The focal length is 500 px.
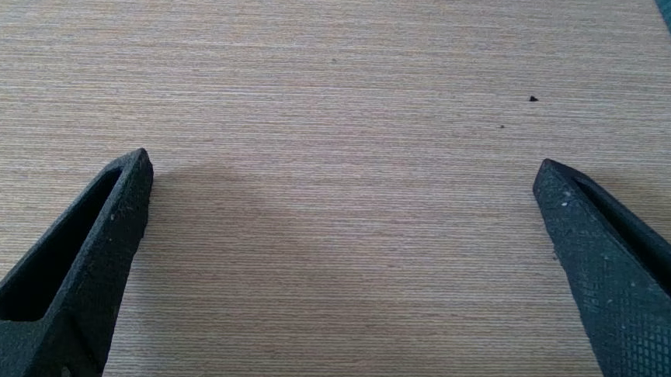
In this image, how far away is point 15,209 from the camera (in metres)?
0.126

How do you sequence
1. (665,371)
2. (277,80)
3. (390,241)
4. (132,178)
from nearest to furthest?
(665,371), (132,178), (390,241), (277,80)

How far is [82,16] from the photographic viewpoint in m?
0.159

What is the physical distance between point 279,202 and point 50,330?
7.2 cm

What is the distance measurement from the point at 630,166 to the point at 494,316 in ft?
0.211

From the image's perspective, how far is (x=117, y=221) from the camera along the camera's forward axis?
9.6 centimetres

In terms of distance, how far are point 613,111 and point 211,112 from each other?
12.2 centimetres

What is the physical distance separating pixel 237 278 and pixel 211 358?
20 millimetres

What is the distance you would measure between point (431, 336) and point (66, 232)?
0.272 feet

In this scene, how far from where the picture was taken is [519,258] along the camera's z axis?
0.431 feet

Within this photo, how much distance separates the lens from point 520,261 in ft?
0.431

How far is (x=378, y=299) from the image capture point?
12.3cm

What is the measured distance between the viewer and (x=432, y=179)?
0.462 ft

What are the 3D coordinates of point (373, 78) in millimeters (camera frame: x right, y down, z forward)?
(12, -34, 156)

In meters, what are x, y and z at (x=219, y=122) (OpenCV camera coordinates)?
(-0.034, -0.019, 0.144)

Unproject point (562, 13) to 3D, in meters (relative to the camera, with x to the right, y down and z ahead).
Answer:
(0.078, -0.060, 0.176)

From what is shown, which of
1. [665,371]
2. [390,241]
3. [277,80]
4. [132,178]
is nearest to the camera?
[665,371]

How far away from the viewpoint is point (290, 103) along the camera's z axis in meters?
0.149

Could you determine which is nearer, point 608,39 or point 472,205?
point 472,205

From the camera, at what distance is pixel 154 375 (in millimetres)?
111

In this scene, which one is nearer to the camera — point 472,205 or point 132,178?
point 132,178

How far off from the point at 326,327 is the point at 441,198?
0.155 ft

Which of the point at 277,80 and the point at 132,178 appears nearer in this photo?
the point at 132,178
